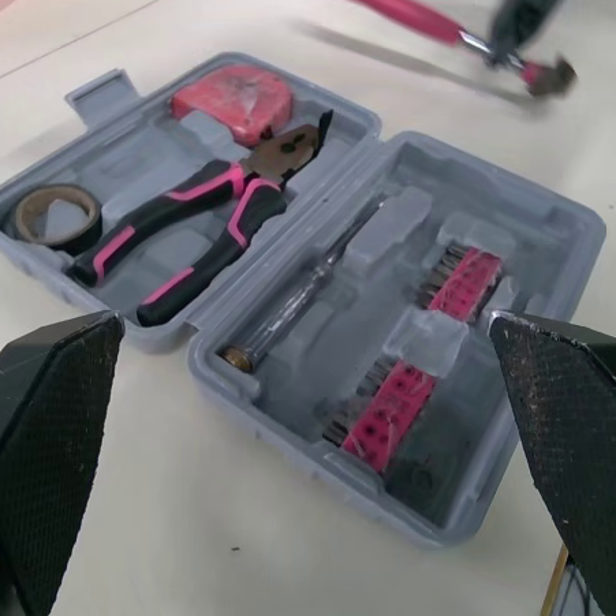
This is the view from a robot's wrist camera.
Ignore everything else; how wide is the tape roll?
Roughly 1.7 in

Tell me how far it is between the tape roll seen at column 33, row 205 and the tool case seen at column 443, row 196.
Roughly 8.3 in

